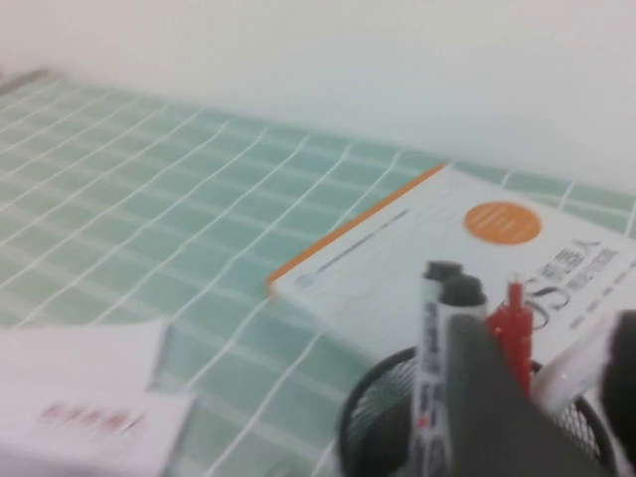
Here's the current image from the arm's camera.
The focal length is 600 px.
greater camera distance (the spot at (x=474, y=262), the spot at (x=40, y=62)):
the spot at (x=40, y=62)
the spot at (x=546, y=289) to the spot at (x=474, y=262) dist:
5.0 cm
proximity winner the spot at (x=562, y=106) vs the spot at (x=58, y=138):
the spot at (x=562, y=106)
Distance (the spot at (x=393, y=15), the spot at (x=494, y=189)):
16.7 cm
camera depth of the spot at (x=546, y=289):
37.8 cm
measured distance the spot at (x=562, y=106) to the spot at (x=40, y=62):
68.0 cm
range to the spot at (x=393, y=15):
50.2 cm
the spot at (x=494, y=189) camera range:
48.8 cm
